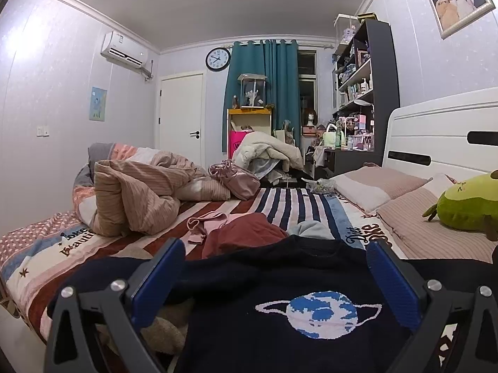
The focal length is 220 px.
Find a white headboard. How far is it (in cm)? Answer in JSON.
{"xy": [434, 128], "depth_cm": 92.9}
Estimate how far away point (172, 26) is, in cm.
227.0
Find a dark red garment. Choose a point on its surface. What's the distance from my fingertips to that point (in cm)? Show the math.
Where the fingertips would meet: pixel (276, 232), depth ≈ 13.1 cm
Dark red garment: pixel (247, 231), depth ≈ 60.9 cm
Ahead = object depth - fingertip depth = 60.9 - 13.1 = 47.8 cm
Right of the fingertips ≈ -8.6 cm
Down from the fingertips ≈ 12.5 cm
Straight-line distance = √(ahead² + right² + down²) = √(47.8² + (-8.6)² + 12.5²) = 50.2 cm
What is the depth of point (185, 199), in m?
1.077
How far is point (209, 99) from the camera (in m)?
3.115
